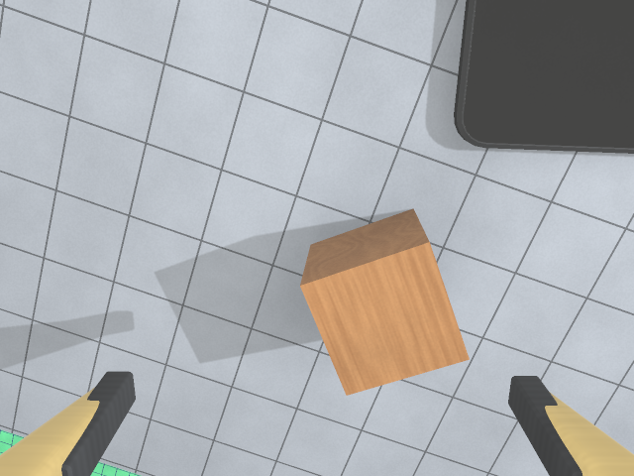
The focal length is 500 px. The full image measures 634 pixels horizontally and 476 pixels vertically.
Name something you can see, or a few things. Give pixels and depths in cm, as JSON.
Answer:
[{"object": "cube", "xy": [381, 303], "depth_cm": 15.7}]

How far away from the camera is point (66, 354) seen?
8.61 inches

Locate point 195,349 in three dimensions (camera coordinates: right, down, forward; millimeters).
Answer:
(-51, 47, 214)

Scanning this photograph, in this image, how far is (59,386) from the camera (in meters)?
0.22

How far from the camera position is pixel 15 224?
7.97 inches

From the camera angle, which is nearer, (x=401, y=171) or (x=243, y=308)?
(x=401, y=171)

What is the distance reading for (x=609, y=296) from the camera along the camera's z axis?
7.66 inches

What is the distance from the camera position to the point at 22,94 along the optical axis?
18.7 cm

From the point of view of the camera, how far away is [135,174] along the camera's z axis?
0.19 meters

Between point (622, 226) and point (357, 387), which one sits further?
point (622, 226)

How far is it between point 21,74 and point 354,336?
0.15m

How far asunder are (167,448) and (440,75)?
0.644ft

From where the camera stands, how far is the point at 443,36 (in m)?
0.17

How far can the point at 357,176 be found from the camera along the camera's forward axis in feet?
0.61

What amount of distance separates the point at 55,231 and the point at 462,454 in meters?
0.20

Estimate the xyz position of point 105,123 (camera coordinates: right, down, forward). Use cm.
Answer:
(-7.9, -4.3, 18.8)

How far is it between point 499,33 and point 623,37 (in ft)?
0.13
